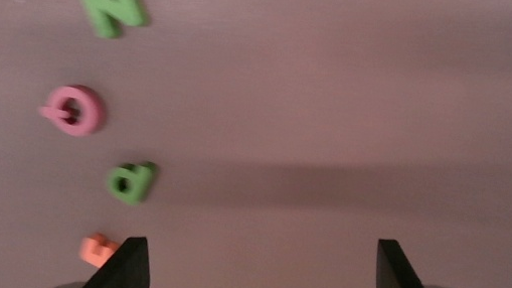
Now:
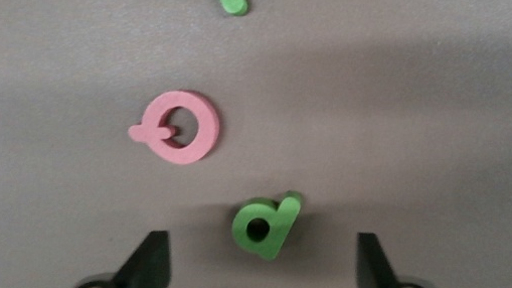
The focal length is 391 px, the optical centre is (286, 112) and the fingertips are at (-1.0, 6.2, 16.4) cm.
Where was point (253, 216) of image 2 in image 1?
[121, 176]
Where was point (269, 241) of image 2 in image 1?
[131, 193]
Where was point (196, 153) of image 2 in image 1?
[86, 130]
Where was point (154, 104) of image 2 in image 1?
[53, 94]
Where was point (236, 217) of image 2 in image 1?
[109, 175]
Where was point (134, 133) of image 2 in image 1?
[40, 111]
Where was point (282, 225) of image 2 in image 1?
[140, 184]
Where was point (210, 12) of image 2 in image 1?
[90, 35]
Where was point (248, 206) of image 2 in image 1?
[118, 169]
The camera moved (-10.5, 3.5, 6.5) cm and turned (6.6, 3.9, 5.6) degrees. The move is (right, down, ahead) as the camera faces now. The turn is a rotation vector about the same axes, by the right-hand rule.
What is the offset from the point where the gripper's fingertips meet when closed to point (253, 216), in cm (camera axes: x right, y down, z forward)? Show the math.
Same point in image 1: (121, 176)
Lens distortion: small
Corrected for the turn = (121, 176) rotated by (-6.6, -3.9, -5.6) degrees = (93, 245)
Shift in x = 93 - 253 = -160 px
Pixels from centre = 93 - 286 = -193 px
Depth = (focal length * move right - pixels from centre * move ahead) / shift = (391 * (-10.5) - (-193) * 6.5) / (-160) = (-4105.5 - (-1254.5)) / (-160) = -2851 / (-160) = 17.8 cm
Right of the camera = (x - centre x) * depth / focal length = (253 - 286) * 17.8 / 391 = -1.5 cm
Down from the camera = (y - centre y) * depth / focal length = (216 - 112) * 17.8 / 391 = 4.7 cm
Offset = (right, down, depth) - fingertips = (-1.5, 4.7, 17.8) - (-1.0, 6.2, 16.4) = (-0.5, -1.5, 1.4) cm
Would the fingertips close on that exact spot? no
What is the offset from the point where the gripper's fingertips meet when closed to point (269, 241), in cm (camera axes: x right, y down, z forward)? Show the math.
Same point in image 1: (131, 193)
Lens distortion: small
Corrected for the turn = (131, 193) rotated by (-6.6, -3.9, -5.6) degrees = (105, 262)
Shift in x = 105 - 269 = -164 px
Pixels from centre = 105 - 286 = -181 px
Depth = (focal length * move right - pixels from centre * move ahead) / shift = (391 * (-10.5) - (-181) * 6.5) / (-164) = (-4105.5 - (-1176.5)) / (-164) = -2929 / (-164) = 17.9 cm
Right of the camera = (x - centre x) * depth / focal length = (269 - 286) * 17.9 / 391 = -0.8 cm
Down from the camera = (y - centre y) * depth / focal length = (241 - 112) * 17.9 / 391 = 5.9 cm
Offset = (right, down, depth) - fingertips = (-0.8, 5.9, 17.9) - (-1.0, 6.2, 16.4) = (0.2, -0.3, 1.5) cm
Would the fingertips close on that exact spot? maybe
